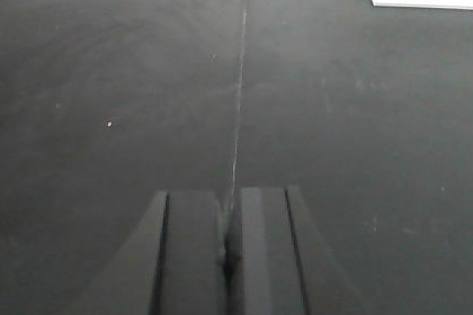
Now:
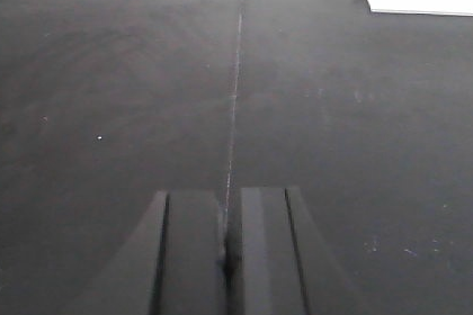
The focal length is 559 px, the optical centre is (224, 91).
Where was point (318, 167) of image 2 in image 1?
[320, 152]
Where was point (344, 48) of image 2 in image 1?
[346, 40]
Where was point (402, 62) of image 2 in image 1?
[403, 53]
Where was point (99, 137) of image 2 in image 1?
[109, 123]
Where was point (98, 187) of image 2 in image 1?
[109, 170]
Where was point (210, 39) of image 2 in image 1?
[215, 32]
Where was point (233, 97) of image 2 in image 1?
[238, 86]
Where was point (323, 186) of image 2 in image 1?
[325, 170]
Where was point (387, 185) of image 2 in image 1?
[388, 169]
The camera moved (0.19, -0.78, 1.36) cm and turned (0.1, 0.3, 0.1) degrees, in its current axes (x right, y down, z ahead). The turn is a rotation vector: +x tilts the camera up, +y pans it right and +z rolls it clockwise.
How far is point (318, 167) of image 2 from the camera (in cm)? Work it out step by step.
In image 1: (320, 152)
Lens distortion: small
With the camera's turn undone = (320, 152) rotated by (-0.1, -0.3, -0.1) degrees = (317, 153)
Parallax in y = 153 - 167 = -14 px
Pixels from centre = 153 - 91 = 62 px
Depth = (focal length * move down - pixels from centre * move ahead) / parallax = (559 * (-0.78) - 62 * 1.36) / (-14) = (-436.02 - 84.32) / (-14) = -520.34 / (-14) = 37.2 cm
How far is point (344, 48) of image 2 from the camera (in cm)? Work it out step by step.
In image 1: (346, 40)
Lens distortion: small
With the camera's turn undone = (346, 40) rotated by (-0.1, -0.3, -0.1) degrees = (343, 41)
Parallax in y = 41 - 48 = -7 px, too small to triangulate
Depth by eye ~ 51.8 cm
